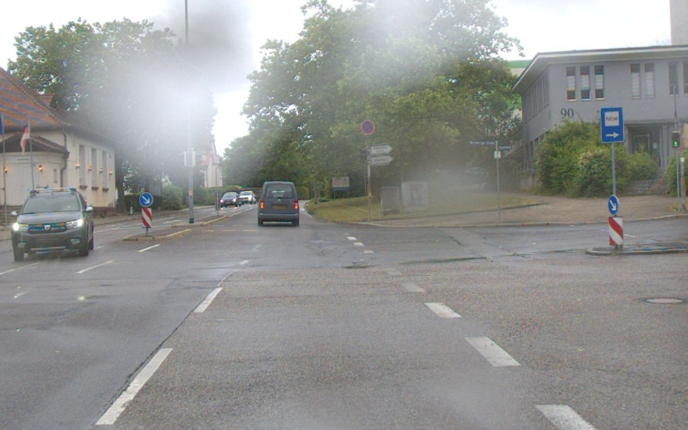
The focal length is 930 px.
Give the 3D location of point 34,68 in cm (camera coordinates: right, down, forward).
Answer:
(-2239, -1006, 6673)

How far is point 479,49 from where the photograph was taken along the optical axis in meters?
77.6

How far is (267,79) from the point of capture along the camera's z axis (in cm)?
6049

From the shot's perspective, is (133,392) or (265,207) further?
(265,207)

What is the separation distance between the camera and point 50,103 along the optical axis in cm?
6082

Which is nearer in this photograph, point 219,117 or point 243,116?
point 243,116

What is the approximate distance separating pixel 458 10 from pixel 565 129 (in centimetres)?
2503

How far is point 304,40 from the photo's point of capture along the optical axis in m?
62.3

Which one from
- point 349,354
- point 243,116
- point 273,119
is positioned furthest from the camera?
point 243,116

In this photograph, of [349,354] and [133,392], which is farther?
[349,354]

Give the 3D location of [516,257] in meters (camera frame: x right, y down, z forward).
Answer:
(3.82, 0.90, 20.73)

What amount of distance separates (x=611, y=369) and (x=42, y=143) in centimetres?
5088

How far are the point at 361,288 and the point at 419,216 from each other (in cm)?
2734

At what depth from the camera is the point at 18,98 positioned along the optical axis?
58164 millimetres

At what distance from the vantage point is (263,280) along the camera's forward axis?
1686 cm

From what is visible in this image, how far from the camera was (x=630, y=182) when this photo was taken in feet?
155

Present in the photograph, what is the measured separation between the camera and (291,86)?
60473 mm

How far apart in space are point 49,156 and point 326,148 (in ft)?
54.4

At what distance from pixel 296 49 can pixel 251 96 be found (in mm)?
4760

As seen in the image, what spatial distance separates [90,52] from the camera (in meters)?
70.4

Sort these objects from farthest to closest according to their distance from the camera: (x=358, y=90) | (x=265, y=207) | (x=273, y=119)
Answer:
(x=273, y=119) > (x=358, y=90) > (x=265, y=207)

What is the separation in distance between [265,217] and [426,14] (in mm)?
40135

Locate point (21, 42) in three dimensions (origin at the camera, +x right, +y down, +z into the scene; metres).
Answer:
(-24.48, -12.47, 69.88)
